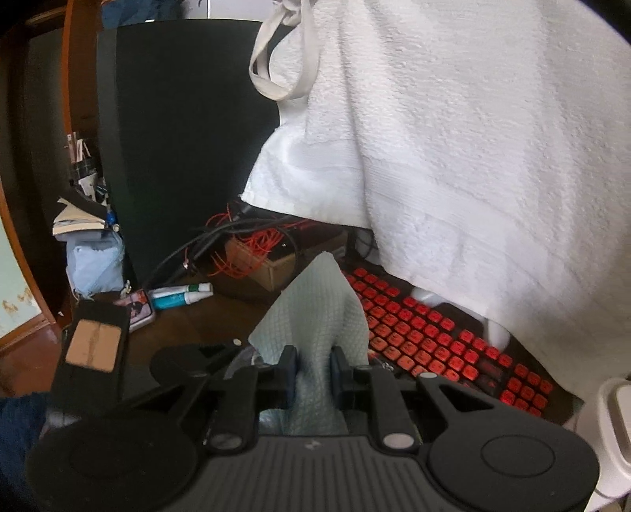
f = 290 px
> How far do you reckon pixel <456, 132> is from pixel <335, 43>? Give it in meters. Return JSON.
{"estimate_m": 0.18}
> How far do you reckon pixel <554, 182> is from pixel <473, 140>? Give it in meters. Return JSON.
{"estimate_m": 0.09}
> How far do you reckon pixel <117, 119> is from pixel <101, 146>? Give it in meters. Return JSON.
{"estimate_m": 0.05}
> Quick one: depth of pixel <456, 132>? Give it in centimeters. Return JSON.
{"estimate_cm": 24}
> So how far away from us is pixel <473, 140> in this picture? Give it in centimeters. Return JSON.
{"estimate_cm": 23}
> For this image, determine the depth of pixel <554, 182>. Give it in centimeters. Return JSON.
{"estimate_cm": 20}
